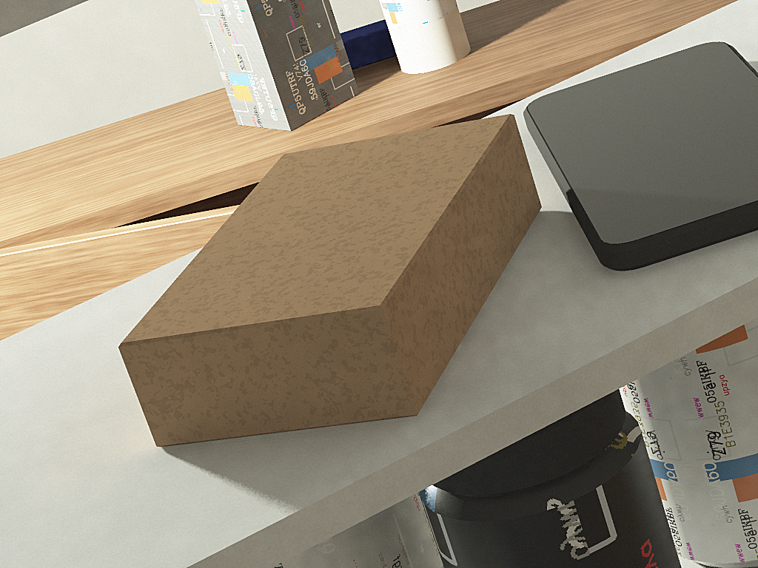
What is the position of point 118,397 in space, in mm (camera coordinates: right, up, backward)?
(-75, -33, -661)

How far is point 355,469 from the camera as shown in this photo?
1.877ft

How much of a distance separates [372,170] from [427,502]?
9.9 cm

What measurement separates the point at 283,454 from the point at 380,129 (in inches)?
48.25

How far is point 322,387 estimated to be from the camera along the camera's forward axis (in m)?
0.59

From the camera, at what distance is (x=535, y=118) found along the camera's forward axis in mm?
746

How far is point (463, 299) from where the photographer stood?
0.63m

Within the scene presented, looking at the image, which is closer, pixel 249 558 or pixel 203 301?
pixel 249 558

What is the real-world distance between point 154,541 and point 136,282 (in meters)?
0.19

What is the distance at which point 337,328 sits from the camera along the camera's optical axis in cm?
58.4

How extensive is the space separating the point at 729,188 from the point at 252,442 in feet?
0.50

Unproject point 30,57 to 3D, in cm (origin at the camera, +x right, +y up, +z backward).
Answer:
(-46.3, 30.2, -306.2)

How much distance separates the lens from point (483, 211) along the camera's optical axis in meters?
0.65

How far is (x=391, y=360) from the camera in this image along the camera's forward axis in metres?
0.58

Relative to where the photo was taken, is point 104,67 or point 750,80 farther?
point 104,67

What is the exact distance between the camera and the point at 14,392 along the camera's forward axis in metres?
0.69
